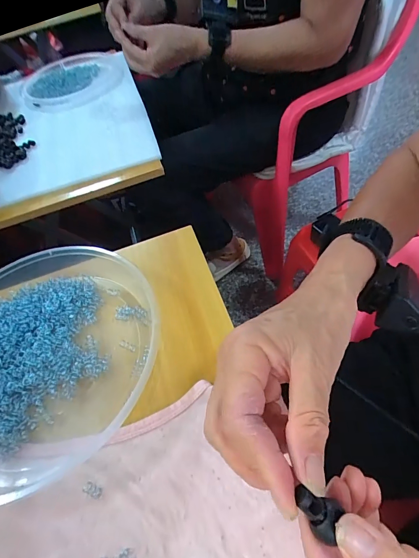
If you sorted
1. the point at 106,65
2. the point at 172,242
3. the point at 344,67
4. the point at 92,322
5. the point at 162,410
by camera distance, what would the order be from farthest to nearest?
the point at 106,65
the point at 344,67
the point at 172,242
the point at 92,322
the point at 162,410

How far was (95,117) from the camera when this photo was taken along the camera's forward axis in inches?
26.63

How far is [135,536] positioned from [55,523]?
6.2cm

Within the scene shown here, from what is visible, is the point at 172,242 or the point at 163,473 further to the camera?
the point at 172,242

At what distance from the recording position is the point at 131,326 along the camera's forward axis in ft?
1.054

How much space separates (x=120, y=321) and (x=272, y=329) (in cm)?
19.1

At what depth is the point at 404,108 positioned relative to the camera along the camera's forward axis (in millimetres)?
1336

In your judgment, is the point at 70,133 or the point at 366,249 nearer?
the point at 366,249

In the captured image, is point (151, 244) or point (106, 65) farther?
point (106, 65)

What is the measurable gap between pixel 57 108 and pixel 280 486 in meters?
0.799

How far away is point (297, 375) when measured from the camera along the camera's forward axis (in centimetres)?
17.3

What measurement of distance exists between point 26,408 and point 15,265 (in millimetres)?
155

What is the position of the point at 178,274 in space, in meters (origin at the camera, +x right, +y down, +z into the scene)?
(-0.035, -0.005, 0.365)

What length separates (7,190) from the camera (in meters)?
0.569

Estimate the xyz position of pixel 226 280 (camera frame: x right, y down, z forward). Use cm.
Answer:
(5.4, 0.3, 100.9)

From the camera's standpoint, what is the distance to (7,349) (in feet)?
1.023

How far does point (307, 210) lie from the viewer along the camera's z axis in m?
1.116

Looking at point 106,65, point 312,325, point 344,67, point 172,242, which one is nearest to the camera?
point 312,325

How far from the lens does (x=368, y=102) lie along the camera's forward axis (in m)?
0.682

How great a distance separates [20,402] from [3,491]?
6.6 cm

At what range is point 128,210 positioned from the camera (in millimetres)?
1055

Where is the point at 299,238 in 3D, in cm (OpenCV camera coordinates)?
(19.4, -8.9, 70.7)

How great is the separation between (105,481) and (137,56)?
1.956 feet
